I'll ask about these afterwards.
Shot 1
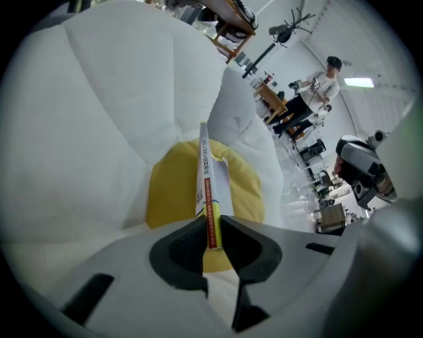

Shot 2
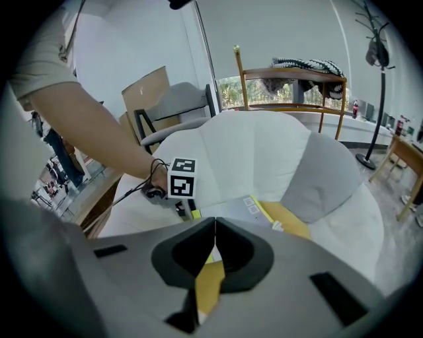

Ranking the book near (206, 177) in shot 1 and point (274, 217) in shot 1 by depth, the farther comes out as point (274, 217) in shot 1.
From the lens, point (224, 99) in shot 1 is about 31.9 cm away.
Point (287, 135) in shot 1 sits 194.0 cm from the camera.
